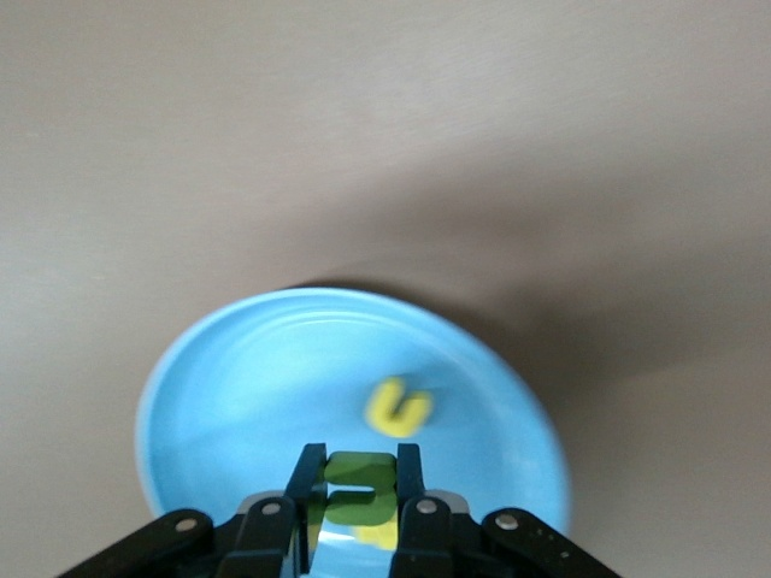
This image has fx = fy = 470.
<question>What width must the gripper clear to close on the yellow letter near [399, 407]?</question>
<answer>27 mm</answer>
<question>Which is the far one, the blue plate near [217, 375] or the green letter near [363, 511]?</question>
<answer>the blue plate</answer>
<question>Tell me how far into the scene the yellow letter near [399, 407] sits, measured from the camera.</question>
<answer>209 mm</answer>
